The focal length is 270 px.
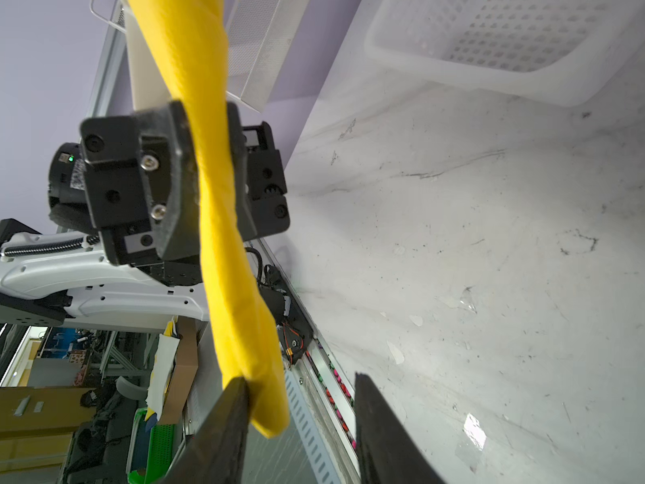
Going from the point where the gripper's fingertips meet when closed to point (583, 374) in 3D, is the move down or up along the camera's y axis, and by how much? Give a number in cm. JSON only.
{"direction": "down", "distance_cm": 4.4}

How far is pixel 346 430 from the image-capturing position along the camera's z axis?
366 millimetres

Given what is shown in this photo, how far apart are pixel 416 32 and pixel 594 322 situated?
355mm

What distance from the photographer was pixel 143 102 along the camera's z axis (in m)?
0.132

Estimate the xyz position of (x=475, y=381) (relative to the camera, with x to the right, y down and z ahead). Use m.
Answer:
(0.142, 0.122, 0.273)

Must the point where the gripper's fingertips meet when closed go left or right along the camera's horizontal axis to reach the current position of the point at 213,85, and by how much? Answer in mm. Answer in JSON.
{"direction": "left", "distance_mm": 19}

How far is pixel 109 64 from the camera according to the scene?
451mm

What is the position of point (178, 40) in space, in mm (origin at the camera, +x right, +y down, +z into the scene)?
(-37, -48, 65)

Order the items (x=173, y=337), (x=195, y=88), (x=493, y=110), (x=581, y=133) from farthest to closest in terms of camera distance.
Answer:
(x=173, y=337) > (x=493, y=110) > (x=581, y=133) > (x=195, y=88)

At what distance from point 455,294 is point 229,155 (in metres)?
0.293

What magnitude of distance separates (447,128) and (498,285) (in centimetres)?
19.2

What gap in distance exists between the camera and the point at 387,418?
0.246 ft

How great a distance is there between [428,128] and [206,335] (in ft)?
2.509

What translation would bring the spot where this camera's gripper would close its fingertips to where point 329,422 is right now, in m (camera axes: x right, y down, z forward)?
(0.017, 0.187, 0.293)

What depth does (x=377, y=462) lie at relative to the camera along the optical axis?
0.230ft

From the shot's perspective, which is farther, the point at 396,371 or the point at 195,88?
the point at 396,371

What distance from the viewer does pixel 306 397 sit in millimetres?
428

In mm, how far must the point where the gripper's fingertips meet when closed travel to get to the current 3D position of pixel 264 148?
130

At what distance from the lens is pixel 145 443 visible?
102.6 centimetres

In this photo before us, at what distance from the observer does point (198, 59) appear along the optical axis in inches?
2.62

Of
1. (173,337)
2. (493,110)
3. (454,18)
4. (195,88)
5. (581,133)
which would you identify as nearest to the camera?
(195,88)

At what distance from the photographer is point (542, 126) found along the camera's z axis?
283 mm

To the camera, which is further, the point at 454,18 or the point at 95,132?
the point at 454,18

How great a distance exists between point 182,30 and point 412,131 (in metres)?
0.386

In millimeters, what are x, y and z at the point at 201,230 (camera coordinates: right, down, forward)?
(-37, -3, 79)

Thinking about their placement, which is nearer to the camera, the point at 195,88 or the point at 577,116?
the point at 195,88

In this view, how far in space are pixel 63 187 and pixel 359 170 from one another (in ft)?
1.271
